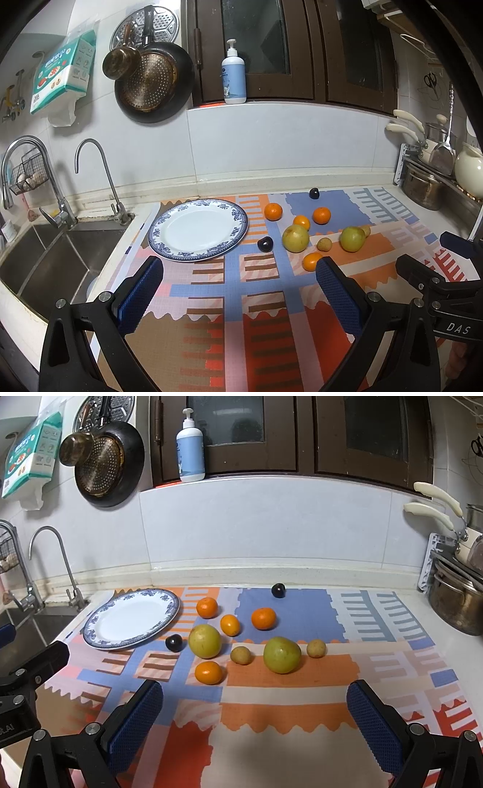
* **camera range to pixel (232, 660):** 30.2 centimeters.
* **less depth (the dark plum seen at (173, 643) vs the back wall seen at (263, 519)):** The dark plum.
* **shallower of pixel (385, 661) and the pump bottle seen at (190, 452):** Pixel (385, 661).
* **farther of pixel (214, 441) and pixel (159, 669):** Pixel (214, 441).
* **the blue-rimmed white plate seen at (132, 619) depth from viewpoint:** 41.8 centimeters.
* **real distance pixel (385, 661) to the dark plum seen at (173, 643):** 32.5 centimeters.
